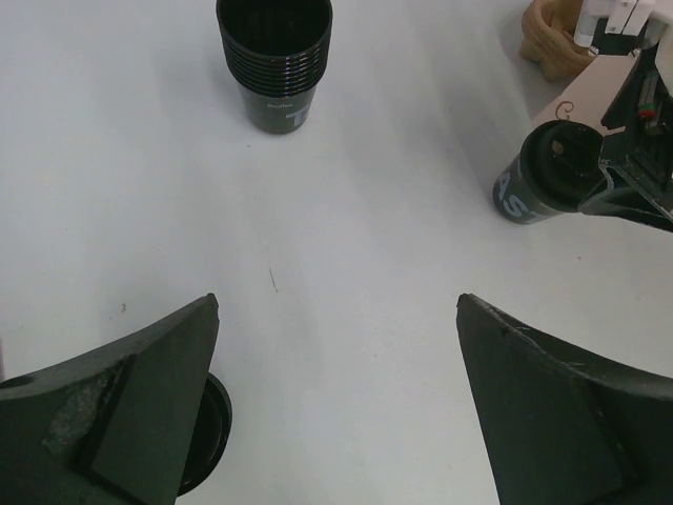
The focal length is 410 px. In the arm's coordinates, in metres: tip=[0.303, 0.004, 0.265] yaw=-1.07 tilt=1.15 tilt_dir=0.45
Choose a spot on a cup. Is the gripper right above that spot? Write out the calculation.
Cup: at (274, 39)
Spot straight below the gripper: (308, 345)
Offset right in the picture ≈ -0.039 m
Offset up in the picture ≈ 0.261 m
Picture right, in the arm's axes = (cos(yaw), sin(yaw)) = (cos(-1.07), sin(-1.07)) = (0.480, -0.877)
Picture up, in the arm's axes = (-sin(yaw), cos(yaw)) = (0.877, 0.480)
Move = offset right * picture right + offset up * picture up = -0.039 * (0.480, -0.877) + 0.261 * (0.877, 0.480) = (0.210, 0.159) m
New position = tip + move = (0.303, 0.004) + (0.210, 0.159) = (0.513, 0.163) m
Length of the move = sqrt(0.210^2 + 0.159^2) = 0.263 m
Lined up (within 0.02 m)? 0.263 >= 0.02, so no
